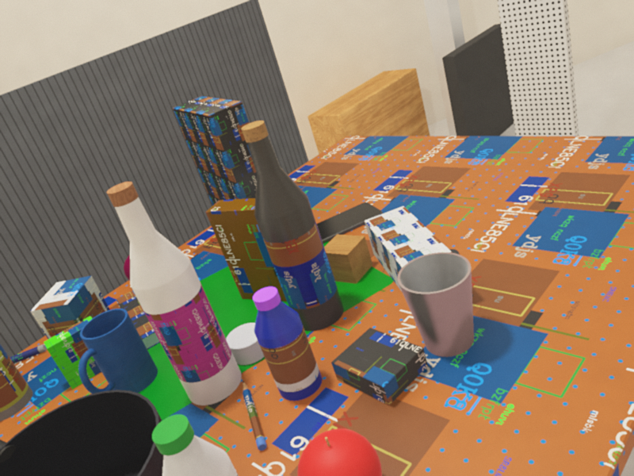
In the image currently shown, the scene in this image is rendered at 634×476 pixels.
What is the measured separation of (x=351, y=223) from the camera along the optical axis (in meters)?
1.07

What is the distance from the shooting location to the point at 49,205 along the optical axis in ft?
3.97

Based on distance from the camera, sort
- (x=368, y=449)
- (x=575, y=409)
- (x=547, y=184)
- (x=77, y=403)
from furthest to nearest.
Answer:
(x=547, y=184)
(x=77, y=403)
(x=575, y=409)
(x=368, y=449)

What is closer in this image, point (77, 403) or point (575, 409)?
point (575, 409)

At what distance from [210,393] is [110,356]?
0.15 meters

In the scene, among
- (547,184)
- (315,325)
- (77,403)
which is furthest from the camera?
(547,184)

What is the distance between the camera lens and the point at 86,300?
910 mm

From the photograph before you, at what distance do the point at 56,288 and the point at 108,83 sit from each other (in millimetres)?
547

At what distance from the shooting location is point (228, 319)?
2.999ft

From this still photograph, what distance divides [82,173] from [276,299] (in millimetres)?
784

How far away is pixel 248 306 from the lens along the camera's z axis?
93.0cm

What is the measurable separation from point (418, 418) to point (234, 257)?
410mm

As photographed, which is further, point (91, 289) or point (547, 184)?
point (547, 184)

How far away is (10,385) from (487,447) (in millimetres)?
683

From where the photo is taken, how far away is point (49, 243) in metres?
1.22

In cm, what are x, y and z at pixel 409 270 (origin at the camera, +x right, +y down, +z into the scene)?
(11.4, 4.1, 70.7)

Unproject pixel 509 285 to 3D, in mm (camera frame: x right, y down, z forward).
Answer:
(263, 66, 782)

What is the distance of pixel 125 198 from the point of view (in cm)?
63.7

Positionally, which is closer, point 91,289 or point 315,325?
point 315,325

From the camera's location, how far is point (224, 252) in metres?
0.91

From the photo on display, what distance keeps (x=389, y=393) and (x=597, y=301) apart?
0.945 feet

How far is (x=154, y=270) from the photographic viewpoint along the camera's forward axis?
661mm

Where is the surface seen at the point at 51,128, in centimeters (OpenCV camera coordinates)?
(-55.5, -23.0, 119.5)
